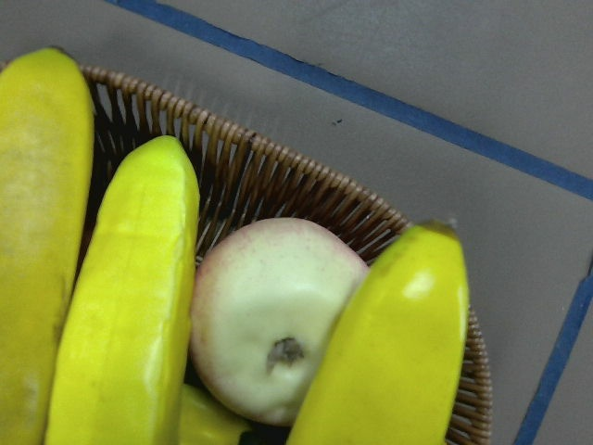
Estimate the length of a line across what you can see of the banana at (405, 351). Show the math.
Real size ≈ 3.9 cm
Edges: (337, 322), (459, 374)
Apparent size = √((459 - 337)² + (374 - 322)²) = 133 px
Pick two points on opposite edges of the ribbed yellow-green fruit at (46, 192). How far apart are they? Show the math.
Real size ≈ 12.3 cm
Edges: (46, 48), (46, 412)
Apparent size = 412 - 48 = 364 px
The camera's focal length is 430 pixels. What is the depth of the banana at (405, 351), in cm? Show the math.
Distance from the camera = focal length · real size / apparent size = 430 · 3.9 / 133 = 12.6 cm
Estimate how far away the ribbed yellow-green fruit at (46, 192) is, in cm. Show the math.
Distance from the camera = focal length · real size / apparent size = 430 · 12.3 / 364 = 14.5 cm
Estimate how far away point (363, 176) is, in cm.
22.4
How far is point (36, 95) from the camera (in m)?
0.143
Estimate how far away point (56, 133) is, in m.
0.142
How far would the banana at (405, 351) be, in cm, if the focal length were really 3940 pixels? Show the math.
Distance from the camera = focal length · real size / apparent size = 3940 · 3.9 / 133 = 115.5 cm
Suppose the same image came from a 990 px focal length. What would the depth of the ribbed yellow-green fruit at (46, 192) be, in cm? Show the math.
Distance from the camera = focal length · real size / apparent size = 990 · 12.3 / 364 = 33.5 cm
